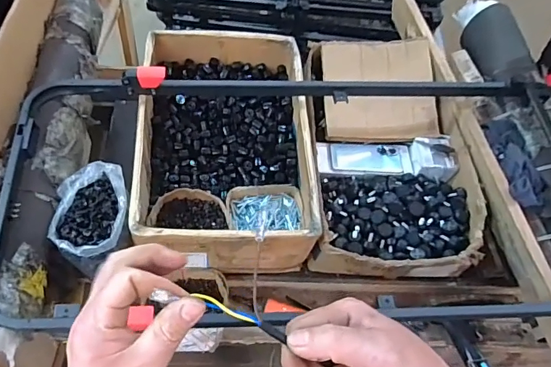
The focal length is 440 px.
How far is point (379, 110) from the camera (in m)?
0.996
